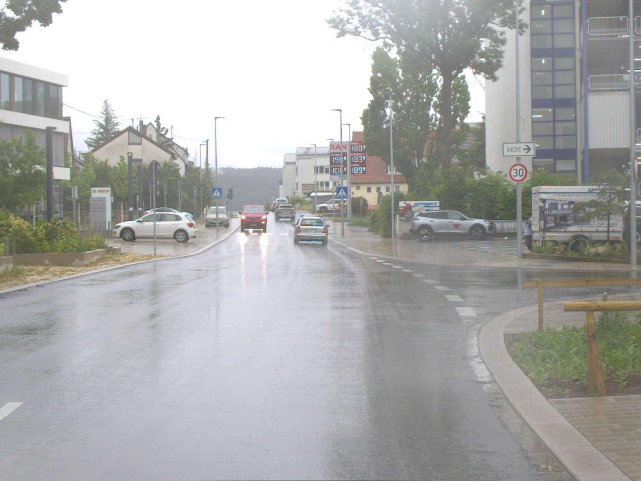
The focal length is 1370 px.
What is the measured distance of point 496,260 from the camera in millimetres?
41967

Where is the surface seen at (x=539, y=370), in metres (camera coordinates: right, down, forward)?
(2.07, 1.22, 12.97)

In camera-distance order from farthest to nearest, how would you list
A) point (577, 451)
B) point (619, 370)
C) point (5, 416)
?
point (619, 370)
point (5, 416)
point (577, 451)

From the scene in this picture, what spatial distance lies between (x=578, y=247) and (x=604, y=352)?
2839 cm

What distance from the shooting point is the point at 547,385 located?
1226 centimetres

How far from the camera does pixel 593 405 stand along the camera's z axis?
35.9ft

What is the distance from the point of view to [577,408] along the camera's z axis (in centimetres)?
1078

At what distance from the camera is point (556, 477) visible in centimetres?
810

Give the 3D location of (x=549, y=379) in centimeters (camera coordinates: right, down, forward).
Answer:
(209, 125, 1254)

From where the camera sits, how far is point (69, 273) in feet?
112

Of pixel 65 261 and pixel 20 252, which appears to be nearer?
pixel 20 252

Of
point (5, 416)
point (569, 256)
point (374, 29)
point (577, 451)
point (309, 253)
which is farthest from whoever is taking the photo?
point (374, 29)

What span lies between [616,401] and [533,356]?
11.2 feet

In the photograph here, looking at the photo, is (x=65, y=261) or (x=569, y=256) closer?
(x=65, y=261)

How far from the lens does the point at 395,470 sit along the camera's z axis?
8.26m

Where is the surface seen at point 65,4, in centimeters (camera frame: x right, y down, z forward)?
(-456, -419, 2442)

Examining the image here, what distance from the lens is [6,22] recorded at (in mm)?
24961

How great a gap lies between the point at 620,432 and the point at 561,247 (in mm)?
32273

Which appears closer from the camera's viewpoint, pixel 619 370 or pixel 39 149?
pixel 619 370

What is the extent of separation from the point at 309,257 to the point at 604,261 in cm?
3086

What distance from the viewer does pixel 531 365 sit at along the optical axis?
1371 centimetres

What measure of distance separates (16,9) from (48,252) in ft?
47.9

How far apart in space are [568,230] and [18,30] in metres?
22.3
